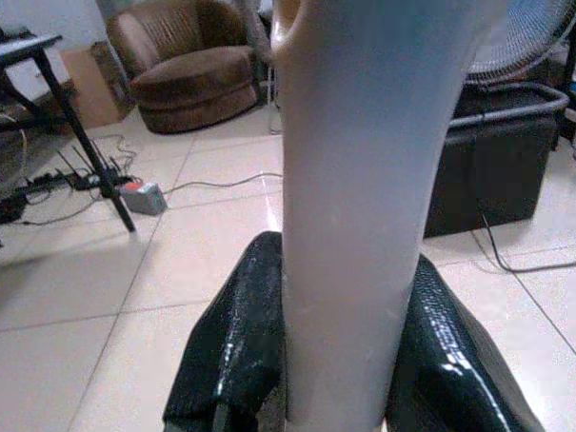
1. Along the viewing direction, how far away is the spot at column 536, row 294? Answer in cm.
87.7 centimeters, roughly.
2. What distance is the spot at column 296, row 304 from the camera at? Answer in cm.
I'd estimate 6.2 centimeters.
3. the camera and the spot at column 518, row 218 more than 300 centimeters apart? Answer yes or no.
No
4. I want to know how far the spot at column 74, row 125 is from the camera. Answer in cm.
The depth is 112.3 centimeters.
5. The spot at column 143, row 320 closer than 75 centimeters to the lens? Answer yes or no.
No
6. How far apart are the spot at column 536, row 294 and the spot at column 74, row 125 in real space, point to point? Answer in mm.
The distance is about 1280 millimeters.
